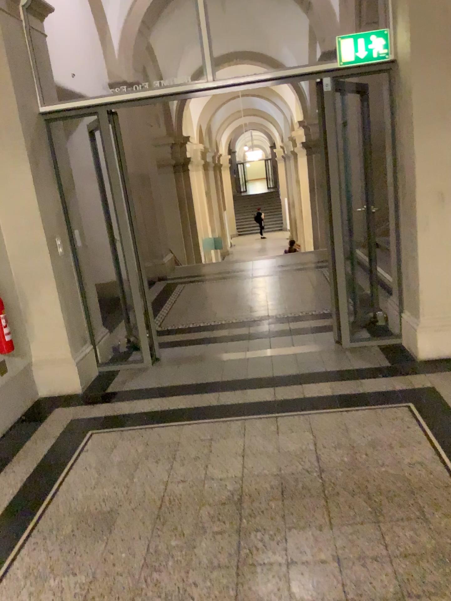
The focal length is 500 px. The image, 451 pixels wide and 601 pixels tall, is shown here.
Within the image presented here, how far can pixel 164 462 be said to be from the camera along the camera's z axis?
2832 mm

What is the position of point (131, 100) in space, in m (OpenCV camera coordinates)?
(-0.71, -1.47, 3.79)

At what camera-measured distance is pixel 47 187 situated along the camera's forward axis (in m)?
3.79

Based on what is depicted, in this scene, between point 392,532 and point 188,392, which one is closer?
point 392,532

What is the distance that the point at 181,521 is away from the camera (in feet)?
7.66

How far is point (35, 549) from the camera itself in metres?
2.27

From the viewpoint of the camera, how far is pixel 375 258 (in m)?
4.64

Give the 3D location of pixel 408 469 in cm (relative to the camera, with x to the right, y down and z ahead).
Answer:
(92, 87, 249)

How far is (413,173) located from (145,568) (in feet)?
9.56

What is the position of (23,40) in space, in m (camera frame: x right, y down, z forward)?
(-1.45, -1.83, 3.60)

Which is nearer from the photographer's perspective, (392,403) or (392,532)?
(392,532)

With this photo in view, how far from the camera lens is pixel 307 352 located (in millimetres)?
4203

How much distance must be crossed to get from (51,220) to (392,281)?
299 cm

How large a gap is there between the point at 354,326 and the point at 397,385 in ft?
3.30

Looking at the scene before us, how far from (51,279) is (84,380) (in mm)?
914

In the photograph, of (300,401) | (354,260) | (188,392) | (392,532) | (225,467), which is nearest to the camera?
(392,532)

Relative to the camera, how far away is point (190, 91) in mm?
3736

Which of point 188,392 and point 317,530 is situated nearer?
point 317,530

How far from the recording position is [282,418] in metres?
3.17

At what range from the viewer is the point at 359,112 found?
13.5 ft

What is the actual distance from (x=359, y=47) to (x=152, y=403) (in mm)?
2951

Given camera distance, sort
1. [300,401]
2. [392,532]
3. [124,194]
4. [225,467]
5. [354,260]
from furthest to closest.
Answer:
[354,260], [124,194], [300,401], [225,467], [392,532]

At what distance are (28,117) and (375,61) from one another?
2525 millimetres
